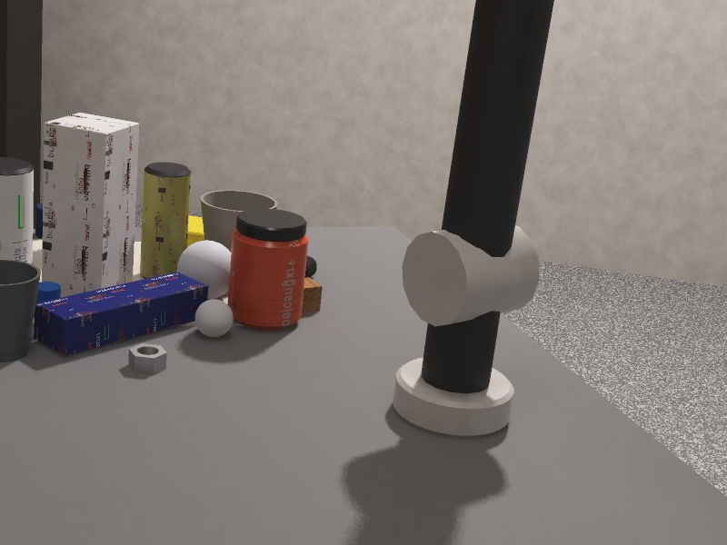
[INFO] distance from camera to the nut at pixel (147,358): 43.0 inches
[INFO] the jar at pixel (267,268) depth: 47.1 inches
[INFO] the ball at pixel (214,318) range from camera: 46.3 inches
[INFO] the spot at (441,361) z distance from camera: 41.0 inches
[INFO] sensor-to-spot at (216,203) distance: 54.8 inches
